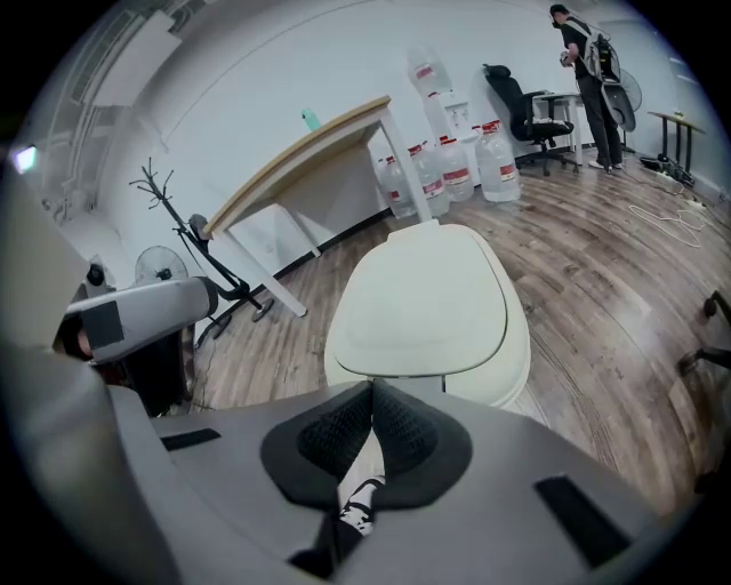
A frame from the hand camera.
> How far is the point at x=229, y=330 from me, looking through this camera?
1.88 meters
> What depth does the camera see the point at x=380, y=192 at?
1.71 meters
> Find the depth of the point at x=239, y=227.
1.71 meters
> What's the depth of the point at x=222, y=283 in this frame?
2.10 meters
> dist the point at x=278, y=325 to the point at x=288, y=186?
1.25 meters
